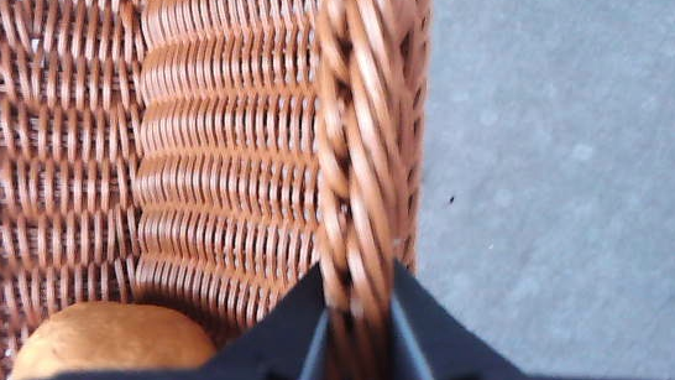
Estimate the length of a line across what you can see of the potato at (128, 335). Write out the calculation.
True span ≈ 6.5 cm
Endpoints: (23, 345), (203, 329)
Apparent span = √((203 - 23)² + (345 - 329)²) = 181 px
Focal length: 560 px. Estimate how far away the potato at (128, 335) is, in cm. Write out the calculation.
Depth = focal length · true span / apparent span = 560 · 6.5 / 181 = 20.1 cm
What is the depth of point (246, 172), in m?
0.204
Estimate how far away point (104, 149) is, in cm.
24.4
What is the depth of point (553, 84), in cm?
35.7
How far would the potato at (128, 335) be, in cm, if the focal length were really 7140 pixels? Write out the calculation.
Depth = focal length · true span / apparent span = 7140 · 6.5 / 181 = 256.4 cm
